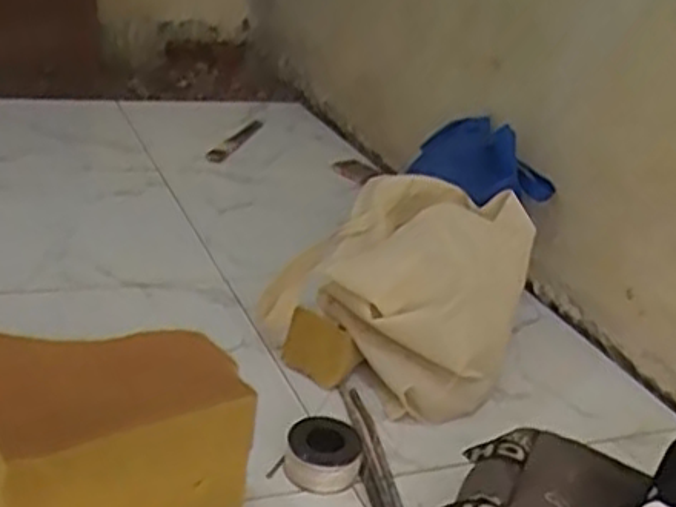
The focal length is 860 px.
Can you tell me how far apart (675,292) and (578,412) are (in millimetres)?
207

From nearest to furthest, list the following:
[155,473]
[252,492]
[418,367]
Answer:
1. [155,473]
2. [252,492]
3. [418,367]

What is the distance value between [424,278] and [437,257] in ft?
0.10

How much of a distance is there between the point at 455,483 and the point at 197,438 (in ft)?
1.11

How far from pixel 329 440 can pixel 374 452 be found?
0.209 feet

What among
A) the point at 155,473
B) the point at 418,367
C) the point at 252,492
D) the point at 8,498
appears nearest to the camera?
the point at 8,498

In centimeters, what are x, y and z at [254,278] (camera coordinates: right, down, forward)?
(-13.6, 4.1, 139.0)

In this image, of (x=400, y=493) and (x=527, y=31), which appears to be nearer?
(x=400, y=493)

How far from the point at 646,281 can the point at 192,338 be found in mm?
680

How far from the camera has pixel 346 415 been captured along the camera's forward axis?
1025 mm

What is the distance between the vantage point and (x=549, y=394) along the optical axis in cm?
118.3

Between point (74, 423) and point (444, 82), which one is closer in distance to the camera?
point (74, 423)

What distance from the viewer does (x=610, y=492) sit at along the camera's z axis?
0.88m

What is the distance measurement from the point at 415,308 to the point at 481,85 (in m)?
0.57

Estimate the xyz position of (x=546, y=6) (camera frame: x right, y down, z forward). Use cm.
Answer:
(33.6, -39.8, 140.8)

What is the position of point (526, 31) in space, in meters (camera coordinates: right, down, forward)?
(0.307, -0.362, 1.420)

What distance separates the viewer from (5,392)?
0.74 meters

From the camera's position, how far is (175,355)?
2.696ft

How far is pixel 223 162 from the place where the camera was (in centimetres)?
175.0

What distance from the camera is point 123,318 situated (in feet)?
4.13

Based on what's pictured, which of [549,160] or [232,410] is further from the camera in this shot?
[549,160]

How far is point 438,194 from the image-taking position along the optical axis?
48.91 inches

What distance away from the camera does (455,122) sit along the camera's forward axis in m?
1.49
